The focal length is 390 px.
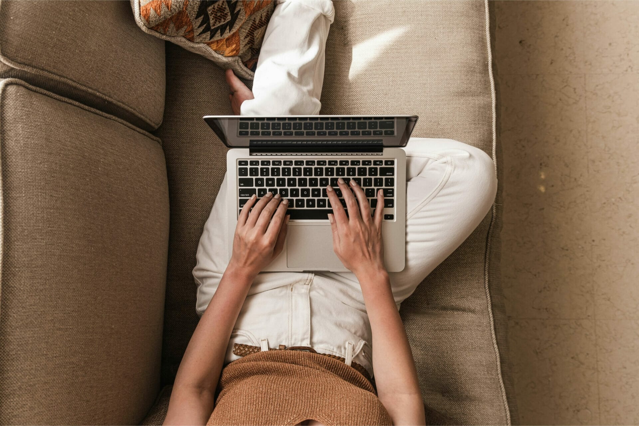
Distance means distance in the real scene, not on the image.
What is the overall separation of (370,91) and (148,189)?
0.60 m

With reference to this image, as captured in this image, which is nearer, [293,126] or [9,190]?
[9,190]

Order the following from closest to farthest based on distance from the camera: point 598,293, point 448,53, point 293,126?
point 293,126 → point 448,53 → point 598,293

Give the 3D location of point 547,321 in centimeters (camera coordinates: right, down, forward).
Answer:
(78, 37, 133)

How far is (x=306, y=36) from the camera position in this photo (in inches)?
36.5

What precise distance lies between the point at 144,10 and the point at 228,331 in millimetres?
676

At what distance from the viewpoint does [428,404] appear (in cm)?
92

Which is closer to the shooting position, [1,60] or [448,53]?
[1,60]

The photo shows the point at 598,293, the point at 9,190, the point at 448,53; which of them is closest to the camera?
the point at 9,190

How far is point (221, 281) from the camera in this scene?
85 cm

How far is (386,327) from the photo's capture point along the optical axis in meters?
0.83

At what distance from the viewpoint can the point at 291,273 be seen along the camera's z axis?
2.95ft

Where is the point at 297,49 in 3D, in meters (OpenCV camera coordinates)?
(-0.05, -0.39, 0.93)

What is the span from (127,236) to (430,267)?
2.15 ft

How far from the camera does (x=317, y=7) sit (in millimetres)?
945

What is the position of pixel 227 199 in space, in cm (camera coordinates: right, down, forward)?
(-21, -3, 87)

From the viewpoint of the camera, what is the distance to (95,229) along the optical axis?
28.5 inches

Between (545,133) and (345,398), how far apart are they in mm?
1174

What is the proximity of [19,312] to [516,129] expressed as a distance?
1.47 m

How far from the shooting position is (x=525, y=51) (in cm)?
139

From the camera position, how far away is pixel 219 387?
834 mm

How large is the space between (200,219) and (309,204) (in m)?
0.32

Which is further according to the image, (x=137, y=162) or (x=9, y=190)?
(x=137, y=162)
